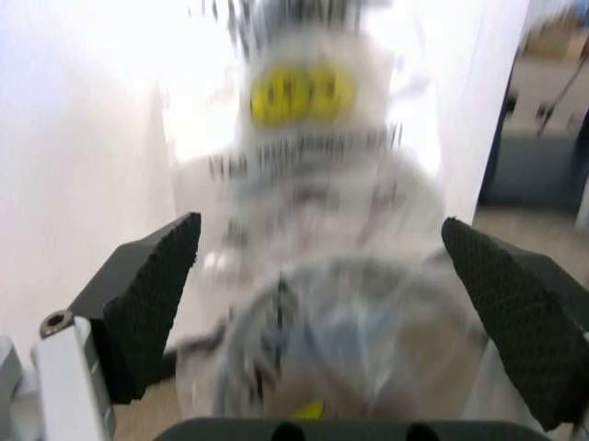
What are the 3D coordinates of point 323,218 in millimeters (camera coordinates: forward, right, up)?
(498, 54, 10)

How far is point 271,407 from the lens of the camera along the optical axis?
27.8 centimetres

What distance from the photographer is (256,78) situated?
14.44 inches

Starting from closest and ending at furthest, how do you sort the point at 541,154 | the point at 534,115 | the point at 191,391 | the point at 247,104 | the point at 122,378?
the point at 122,378 → the point at 191,391 → the point at 247,104 → the point at 541,154 → the point at 534,115

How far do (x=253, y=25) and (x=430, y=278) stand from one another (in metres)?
0.291

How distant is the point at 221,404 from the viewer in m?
0.244

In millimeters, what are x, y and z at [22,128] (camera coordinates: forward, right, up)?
(345, -310, 86)

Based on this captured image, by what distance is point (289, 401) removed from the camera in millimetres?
296

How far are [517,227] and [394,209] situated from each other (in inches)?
28.10

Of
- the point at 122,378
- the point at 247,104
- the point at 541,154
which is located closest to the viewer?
the point at 122,378

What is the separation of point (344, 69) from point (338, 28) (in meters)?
0.038

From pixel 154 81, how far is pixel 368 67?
274mm

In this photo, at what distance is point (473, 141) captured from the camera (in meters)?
0.646

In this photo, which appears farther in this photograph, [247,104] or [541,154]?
[541,154]

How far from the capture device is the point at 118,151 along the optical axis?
39.0cm

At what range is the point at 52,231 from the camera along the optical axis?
1.297 ft

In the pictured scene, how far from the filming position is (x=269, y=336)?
0.291 m

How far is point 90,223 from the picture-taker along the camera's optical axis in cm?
40.9

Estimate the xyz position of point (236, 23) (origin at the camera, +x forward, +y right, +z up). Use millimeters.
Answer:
(346, -63, 177)

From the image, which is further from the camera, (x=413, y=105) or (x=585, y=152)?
(x=585, y=152)

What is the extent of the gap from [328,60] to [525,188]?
90.1 centimetres

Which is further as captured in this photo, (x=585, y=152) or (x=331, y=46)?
(x=585, y=152)

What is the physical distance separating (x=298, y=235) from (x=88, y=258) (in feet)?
1.025
